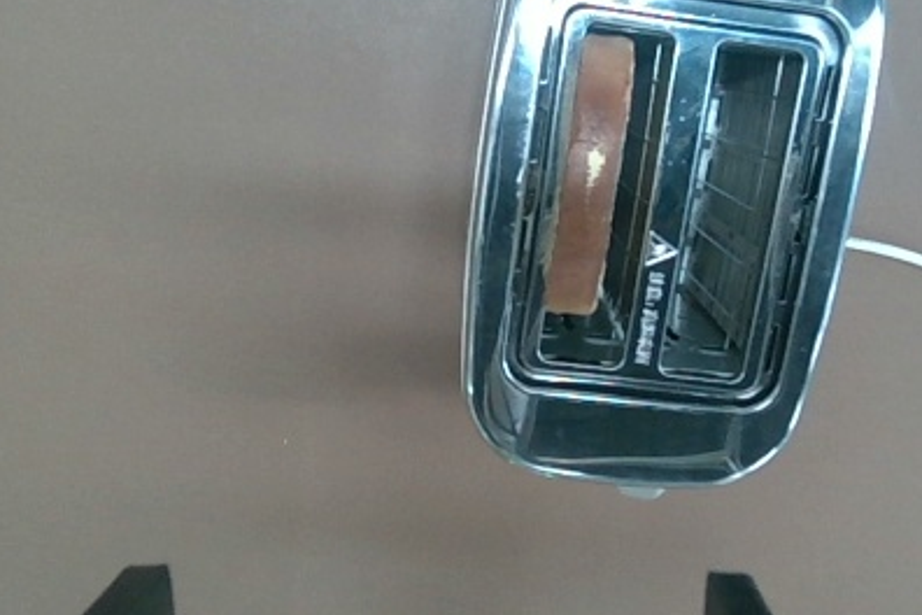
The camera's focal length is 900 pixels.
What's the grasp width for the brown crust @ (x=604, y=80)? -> Just about 19mm.
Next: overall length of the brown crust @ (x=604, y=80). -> around 102mm
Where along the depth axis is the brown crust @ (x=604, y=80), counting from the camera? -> I'd estimate 313mm.
